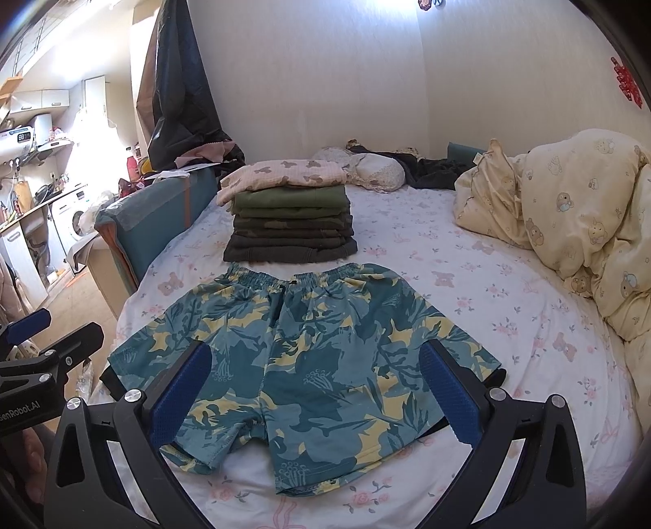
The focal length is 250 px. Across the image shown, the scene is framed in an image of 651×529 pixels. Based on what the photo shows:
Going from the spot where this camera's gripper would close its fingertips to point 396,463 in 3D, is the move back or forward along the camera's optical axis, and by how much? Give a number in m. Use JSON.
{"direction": "forward", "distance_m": 0.073}

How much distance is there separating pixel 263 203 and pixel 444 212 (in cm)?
64.8

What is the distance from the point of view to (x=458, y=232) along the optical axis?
2.162 ft

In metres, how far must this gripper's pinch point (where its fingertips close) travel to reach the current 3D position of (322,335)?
0.26

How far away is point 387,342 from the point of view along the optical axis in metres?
0.36

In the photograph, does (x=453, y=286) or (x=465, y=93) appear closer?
(x=453, y=286)

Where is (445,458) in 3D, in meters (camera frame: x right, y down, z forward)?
(0.142, 0.206, 0.191)

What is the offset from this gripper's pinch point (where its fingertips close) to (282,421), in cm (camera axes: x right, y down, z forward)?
(-4.1, 13.9, 12.5)

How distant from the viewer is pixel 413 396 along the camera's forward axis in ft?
0.90

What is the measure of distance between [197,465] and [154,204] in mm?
646

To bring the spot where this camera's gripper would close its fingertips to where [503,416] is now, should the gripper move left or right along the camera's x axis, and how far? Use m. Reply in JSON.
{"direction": "right", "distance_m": 0.055}

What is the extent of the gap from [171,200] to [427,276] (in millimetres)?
766

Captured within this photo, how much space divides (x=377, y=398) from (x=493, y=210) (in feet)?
2.02

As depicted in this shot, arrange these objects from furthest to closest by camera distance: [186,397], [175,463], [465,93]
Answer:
[465,93]
[175,463]
[186,397]

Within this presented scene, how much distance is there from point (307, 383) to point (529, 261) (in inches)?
24.77

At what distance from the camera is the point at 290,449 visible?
217mm

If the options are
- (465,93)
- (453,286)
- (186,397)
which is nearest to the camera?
(186,397)

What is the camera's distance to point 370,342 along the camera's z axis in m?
0.36

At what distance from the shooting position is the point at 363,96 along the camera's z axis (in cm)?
135.5

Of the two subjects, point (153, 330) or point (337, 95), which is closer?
point (153, 330)

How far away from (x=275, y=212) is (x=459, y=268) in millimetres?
436

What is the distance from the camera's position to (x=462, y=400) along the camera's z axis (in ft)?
0.21

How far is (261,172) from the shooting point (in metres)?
0.57

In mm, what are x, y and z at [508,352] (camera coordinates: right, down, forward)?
(295, 125, 289)

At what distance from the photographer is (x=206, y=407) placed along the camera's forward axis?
0.27 metres

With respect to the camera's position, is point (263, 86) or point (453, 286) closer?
point (453, 286)

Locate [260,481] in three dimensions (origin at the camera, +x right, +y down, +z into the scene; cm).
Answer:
(-5.9, 22.4, 19.3)
